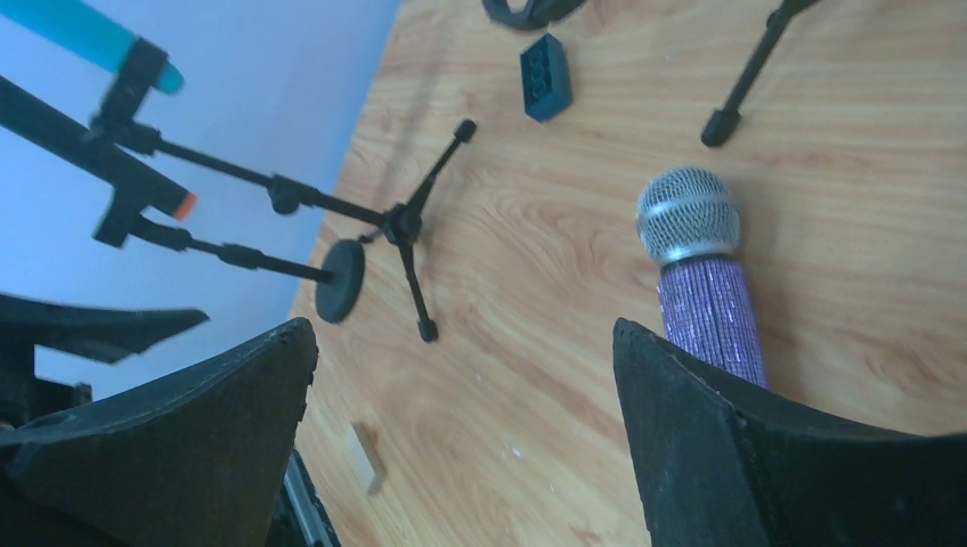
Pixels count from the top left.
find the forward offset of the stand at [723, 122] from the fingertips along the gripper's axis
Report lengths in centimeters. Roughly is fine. 15 cm
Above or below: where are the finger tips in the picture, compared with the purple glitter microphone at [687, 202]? below
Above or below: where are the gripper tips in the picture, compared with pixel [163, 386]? above
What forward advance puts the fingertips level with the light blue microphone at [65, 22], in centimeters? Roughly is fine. 22 cm
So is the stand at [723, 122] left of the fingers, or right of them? right
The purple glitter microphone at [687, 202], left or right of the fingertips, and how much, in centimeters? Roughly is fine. 11 cm to the right
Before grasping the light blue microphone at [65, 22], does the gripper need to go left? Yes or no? yes
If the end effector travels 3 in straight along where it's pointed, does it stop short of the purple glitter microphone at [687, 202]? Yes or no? yes
